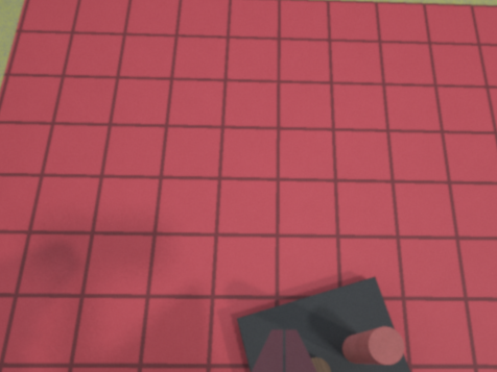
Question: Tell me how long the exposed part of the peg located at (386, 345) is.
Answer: About 0.061 m

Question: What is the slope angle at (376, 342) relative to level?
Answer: About 0 degrees

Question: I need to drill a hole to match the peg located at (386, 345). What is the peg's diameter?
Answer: About 0.014 m

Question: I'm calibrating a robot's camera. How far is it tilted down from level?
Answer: About 68 degrees

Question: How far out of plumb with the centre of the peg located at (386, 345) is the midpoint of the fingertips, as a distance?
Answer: About 0.042 m

